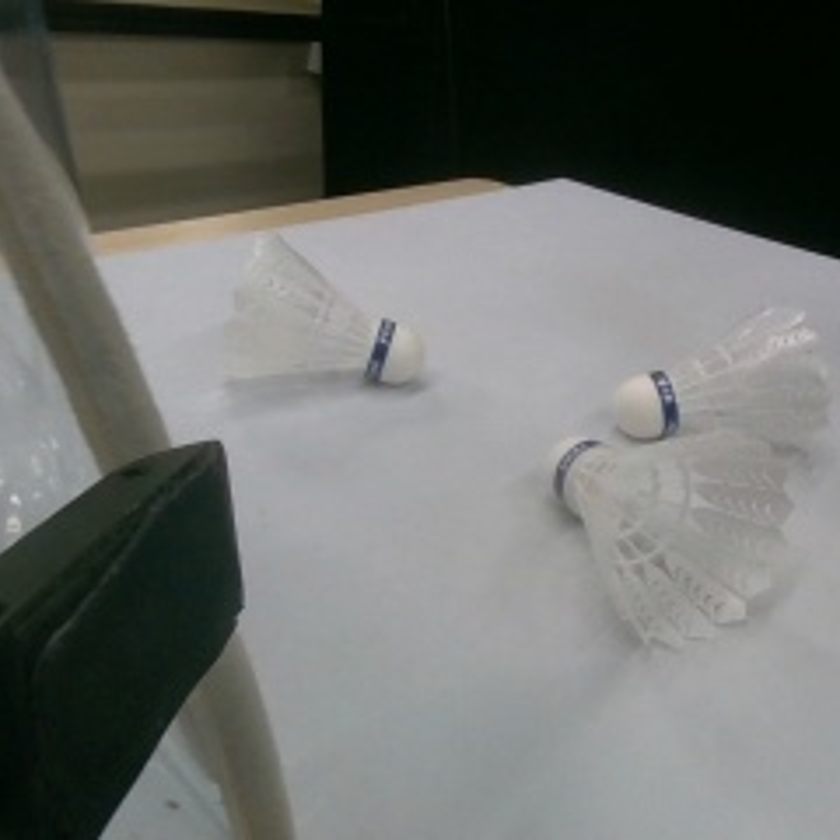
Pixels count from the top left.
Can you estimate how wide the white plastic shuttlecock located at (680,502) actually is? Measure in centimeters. Roughly 5.8cm.
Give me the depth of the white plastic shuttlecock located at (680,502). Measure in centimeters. The white plastic shuttlecock located at (680,502) sits about 24.3cm away.
